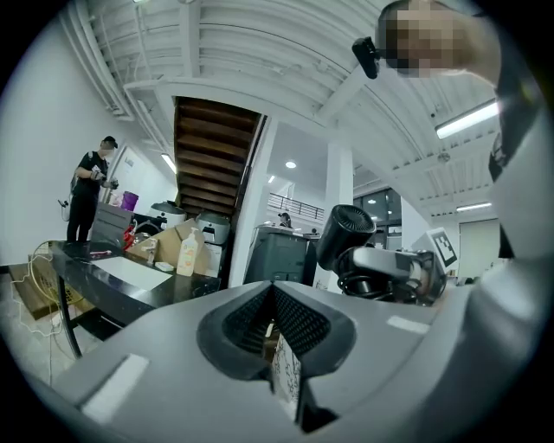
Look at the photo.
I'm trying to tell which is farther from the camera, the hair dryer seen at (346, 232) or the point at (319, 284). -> the point at (319, 284)
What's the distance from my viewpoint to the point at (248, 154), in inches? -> 77.5 in
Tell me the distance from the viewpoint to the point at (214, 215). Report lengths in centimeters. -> 188.1 cm
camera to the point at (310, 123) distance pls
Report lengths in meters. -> 1.409 m
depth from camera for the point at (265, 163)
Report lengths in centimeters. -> 130.5 cm
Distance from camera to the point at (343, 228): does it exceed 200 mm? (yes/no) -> no
